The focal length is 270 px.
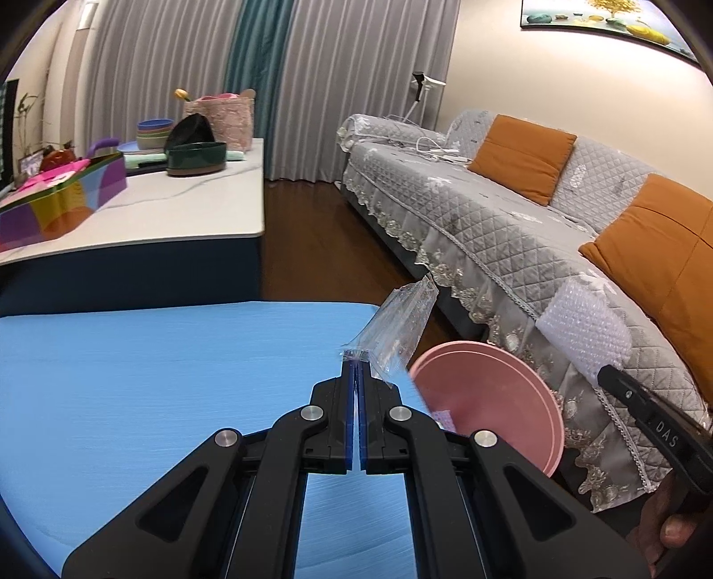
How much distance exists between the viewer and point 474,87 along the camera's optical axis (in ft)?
4.801

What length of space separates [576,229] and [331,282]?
93.7cm

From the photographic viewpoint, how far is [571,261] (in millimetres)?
424

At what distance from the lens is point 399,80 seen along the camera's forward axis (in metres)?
1.730

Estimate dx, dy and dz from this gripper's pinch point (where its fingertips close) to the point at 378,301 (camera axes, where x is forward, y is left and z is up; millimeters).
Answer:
(800, -71, -1)

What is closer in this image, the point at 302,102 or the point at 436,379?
the point at 436,379

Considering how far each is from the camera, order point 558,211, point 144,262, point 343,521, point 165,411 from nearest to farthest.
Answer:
point 343,521, point 165,411, point 144,262, point 558,211

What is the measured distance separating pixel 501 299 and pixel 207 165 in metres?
0.718

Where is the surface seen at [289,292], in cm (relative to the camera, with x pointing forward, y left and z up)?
(89.0, 22.4, -0.6)

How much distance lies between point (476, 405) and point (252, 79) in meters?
2.184

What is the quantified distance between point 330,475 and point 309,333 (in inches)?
6.50

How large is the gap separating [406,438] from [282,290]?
0.864 metres

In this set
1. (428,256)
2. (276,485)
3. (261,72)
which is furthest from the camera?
(261,72)

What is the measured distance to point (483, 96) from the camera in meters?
1.409

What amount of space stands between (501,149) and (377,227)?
76.5 centimetres

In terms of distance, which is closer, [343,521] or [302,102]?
[343,521]

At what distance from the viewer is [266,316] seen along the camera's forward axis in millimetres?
316

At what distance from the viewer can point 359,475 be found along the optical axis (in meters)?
0.187

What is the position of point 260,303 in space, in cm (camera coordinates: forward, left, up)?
(33.1, 12.1, -1.6)

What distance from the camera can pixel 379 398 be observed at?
0.090m

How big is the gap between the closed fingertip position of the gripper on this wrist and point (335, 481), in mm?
128

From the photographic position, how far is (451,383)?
0.424 meters

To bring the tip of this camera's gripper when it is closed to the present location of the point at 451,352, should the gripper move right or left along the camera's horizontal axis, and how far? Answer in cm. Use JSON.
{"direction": "right", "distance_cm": 14.2}

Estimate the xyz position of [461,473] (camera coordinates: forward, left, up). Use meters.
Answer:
(0.064, -0.031, -0.054)

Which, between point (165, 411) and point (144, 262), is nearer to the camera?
point (165, 411)

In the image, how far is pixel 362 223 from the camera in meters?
1.490

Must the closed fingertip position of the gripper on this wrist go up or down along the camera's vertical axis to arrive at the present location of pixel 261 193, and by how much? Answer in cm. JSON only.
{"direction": "up", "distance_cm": 19.0}
